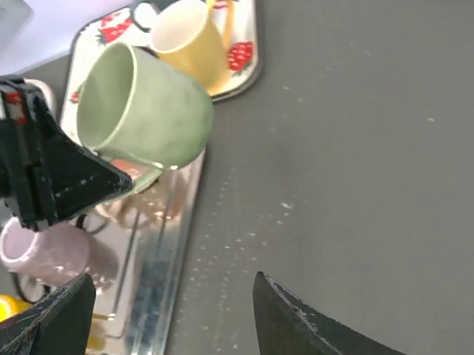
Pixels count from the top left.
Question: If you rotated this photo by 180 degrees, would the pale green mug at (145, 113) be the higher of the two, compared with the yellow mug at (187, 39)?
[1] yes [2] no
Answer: [1] yes

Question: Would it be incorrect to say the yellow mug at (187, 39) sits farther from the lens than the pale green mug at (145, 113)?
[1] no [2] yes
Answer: [1] no

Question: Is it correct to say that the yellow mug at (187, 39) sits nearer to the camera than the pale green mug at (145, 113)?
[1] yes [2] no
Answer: [2] no

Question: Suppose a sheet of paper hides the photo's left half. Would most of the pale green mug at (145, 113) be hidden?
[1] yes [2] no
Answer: [1] yes

